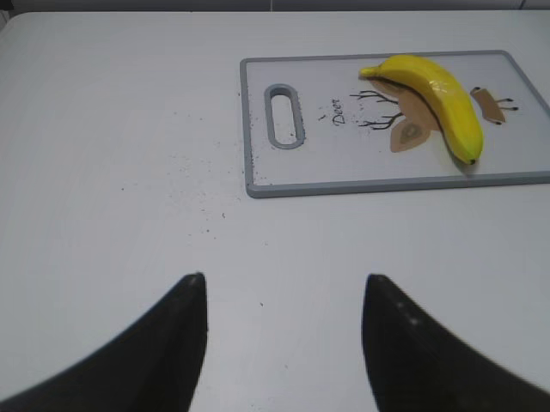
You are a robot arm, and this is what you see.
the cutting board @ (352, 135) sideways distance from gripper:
80 mm to the right
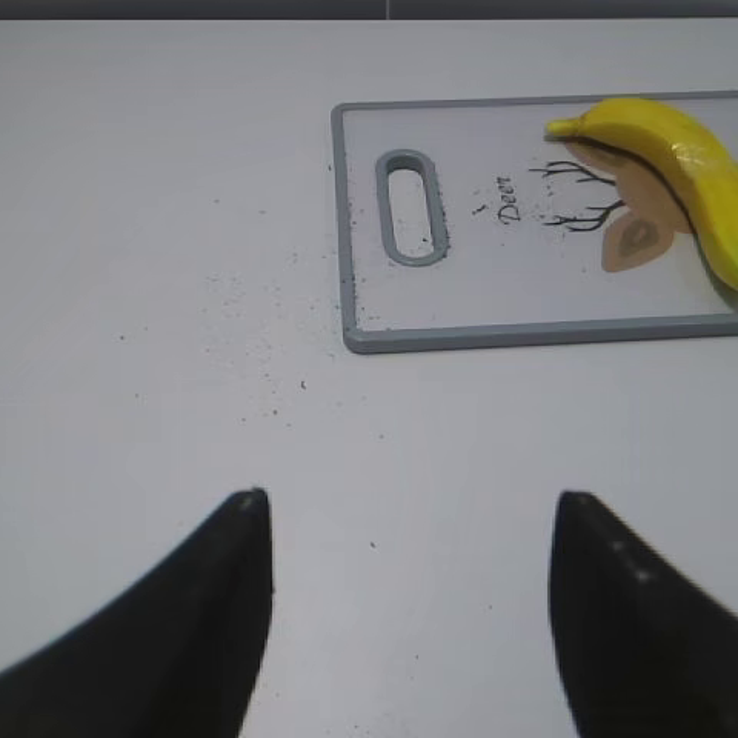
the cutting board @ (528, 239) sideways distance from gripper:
77 mm to the right
